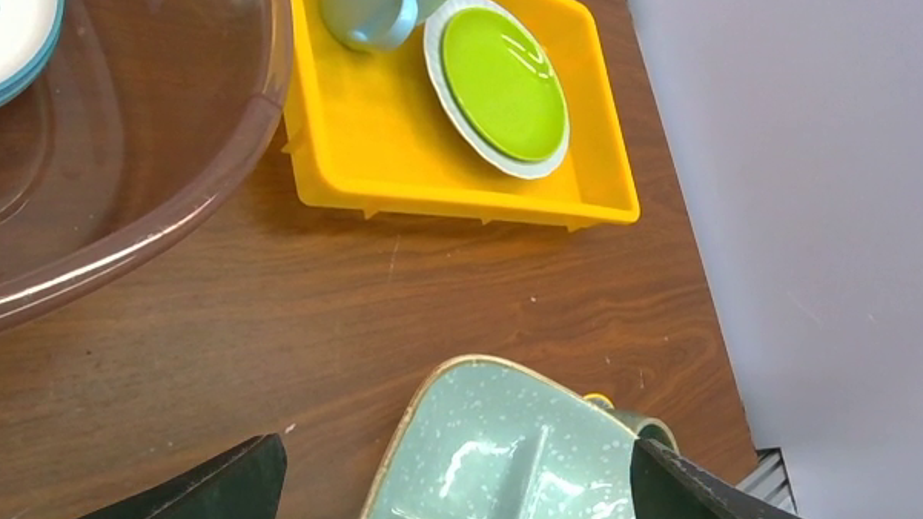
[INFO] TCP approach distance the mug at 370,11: 15.7 inches
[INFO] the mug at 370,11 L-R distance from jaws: left: 3.0 inches
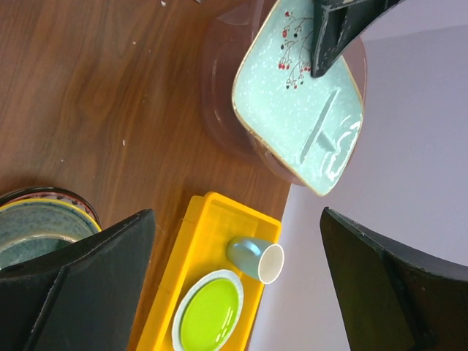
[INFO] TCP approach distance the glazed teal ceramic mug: 6.2 inches
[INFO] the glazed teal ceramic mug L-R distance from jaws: right: 1.5 inches
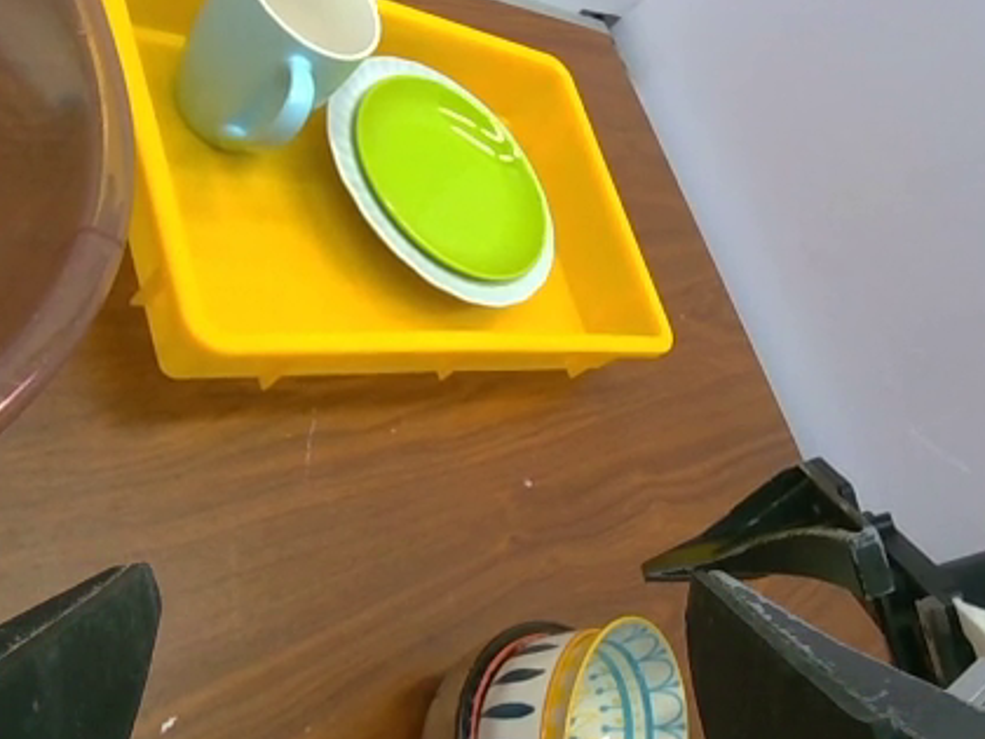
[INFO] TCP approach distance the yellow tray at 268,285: 12.5 inches
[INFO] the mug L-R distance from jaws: left: 3.2 inches
